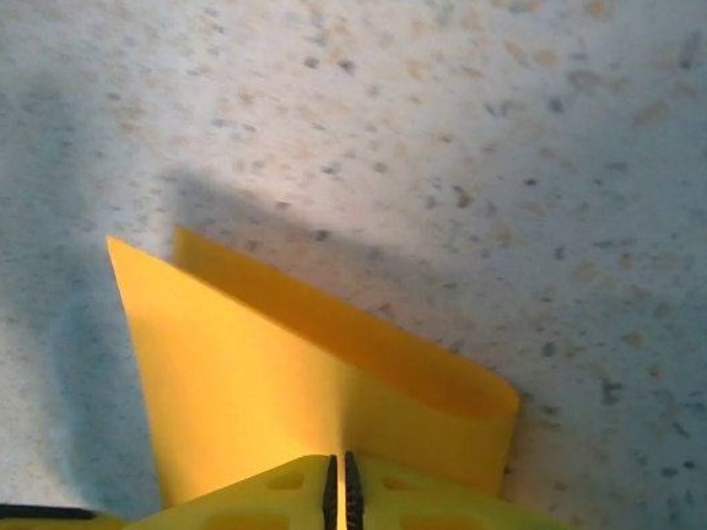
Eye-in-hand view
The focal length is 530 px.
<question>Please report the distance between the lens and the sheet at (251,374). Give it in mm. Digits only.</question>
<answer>119</answer>
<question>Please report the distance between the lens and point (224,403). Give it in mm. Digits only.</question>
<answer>129</answer>
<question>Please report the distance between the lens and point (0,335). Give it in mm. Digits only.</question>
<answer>232</answer>
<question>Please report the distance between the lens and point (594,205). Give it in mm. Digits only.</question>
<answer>73</answer>
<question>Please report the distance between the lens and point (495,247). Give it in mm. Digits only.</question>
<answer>83</answer>
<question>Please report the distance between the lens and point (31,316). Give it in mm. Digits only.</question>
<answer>206</answer>
